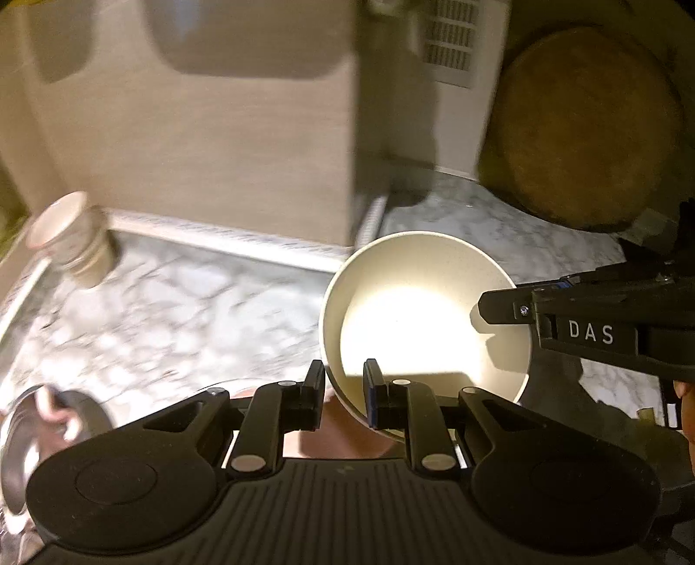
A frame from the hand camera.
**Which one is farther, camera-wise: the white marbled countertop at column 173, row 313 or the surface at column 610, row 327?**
The white marbled countertop at column 173, row 313.

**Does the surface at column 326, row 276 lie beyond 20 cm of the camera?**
Yes.

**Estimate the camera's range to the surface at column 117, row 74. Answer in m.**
Around 0.220 m.

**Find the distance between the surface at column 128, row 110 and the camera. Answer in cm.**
Around 25.7 cm.

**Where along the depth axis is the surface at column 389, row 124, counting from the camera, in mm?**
Around 455 mm.

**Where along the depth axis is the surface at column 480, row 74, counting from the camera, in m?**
Around 0.353 m.

